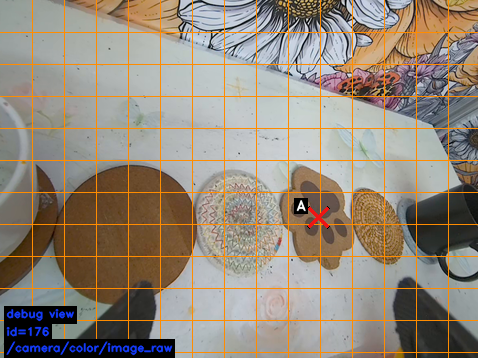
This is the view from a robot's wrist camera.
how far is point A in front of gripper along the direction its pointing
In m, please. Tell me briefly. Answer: Approximately 0.217 m.
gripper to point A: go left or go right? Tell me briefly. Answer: From what I can see, right.
